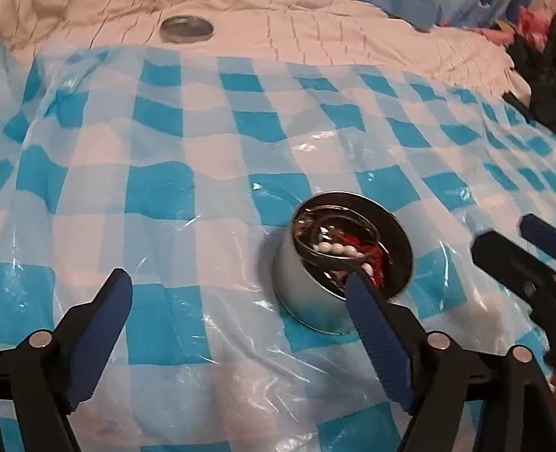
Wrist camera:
- the round metal tin camera range (centimetres): 20.3
- blue-checked plastic sheet (x, y): (144,140)
